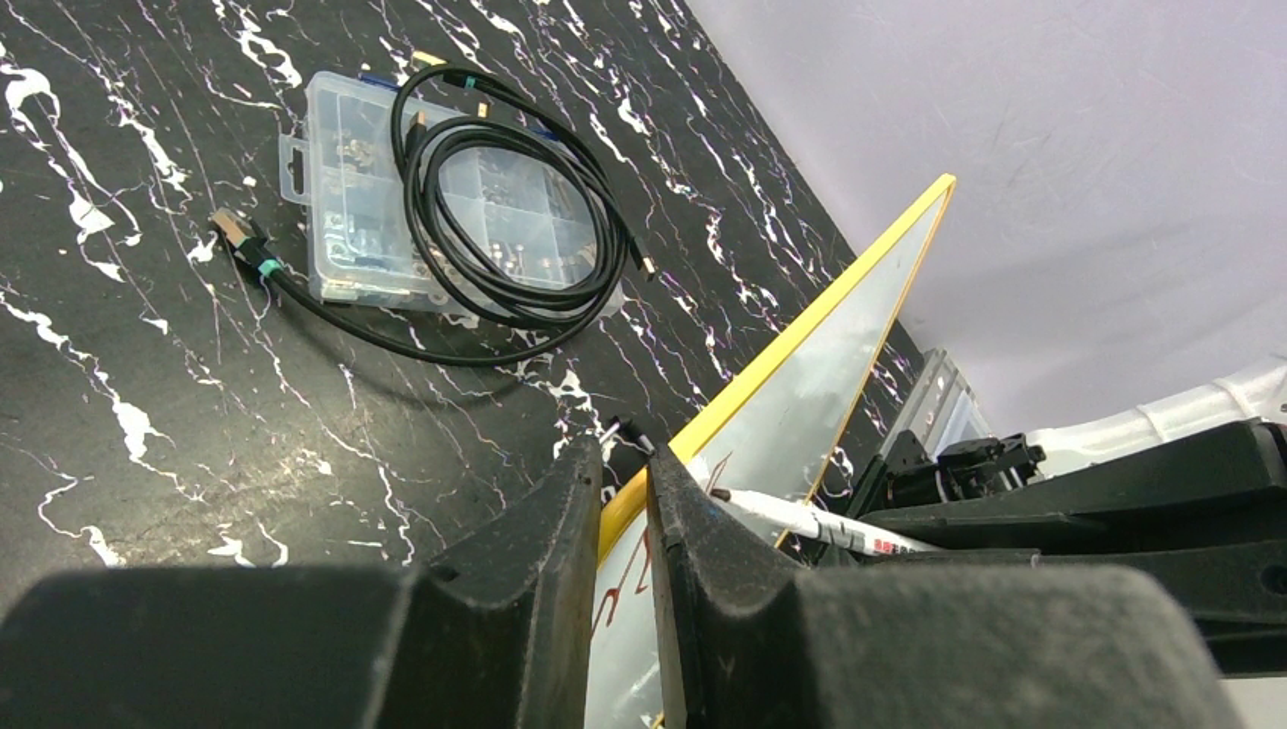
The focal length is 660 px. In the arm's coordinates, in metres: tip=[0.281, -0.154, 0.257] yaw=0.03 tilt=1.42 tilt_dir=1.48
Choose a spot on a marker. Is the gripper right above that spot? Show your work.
Marker: pixel (868, 539)
Spot straight below the gripper: (321, 596)
Gap right in the picture: about 0.121 m
Gap up in the picture: about 0.001 m
Picture right, in the arm's axes = (cos(yaw), sin(yaw)) = (cos(0.03), sin(0.03)) = (1.000, 0.030)
Picture up, in the arm's axes = (-sin(yaw), cos(yaw)) = (-0.030, 1.000)
Move = gap right * picture right + gap up * picture up = 0.121 * (1.000, 0.030) + 0.001 * (-0.030, 1.000) = (0.121, 0.005) m
New position = tip + move = (0.281, -0.154) + (0.121, 0.005) = (0.402, -0.149) m
Distance to move = sqrt(0.121^2 + 0.005^2) = 0.121 m
Lined up (within 0.02 m)? 0.121 >= 0.02, so no
